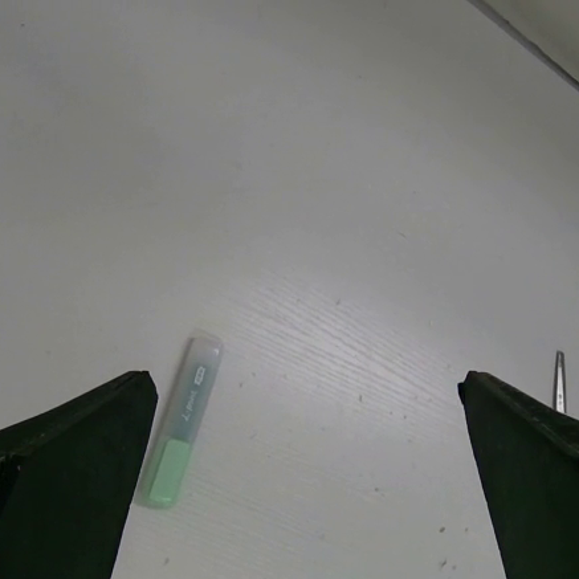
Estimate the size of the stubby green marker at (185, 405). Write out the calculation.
True size: about 12.1 cm
Edge pixels: (152, 506), (209, 335)
Size in pixels = sqrt((209 - 152)^2 + (506 - 335)^2) = 180 px
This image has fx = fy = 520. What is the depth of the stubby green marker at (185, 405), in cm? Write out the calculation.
Distance = focal length * true size / size in pixels = 520 * 12.1 / 180 = 35.0 cm
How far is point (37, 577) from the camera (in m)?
0.091
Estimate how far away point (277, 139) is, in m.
0.422
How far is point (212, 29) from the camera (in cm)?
41.4
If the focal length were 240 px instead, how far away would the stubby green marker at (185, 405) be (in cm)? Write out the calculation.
Distance = focal length * true size / size in pixels = 240 * 12.1 / 180 = 16.1 cm
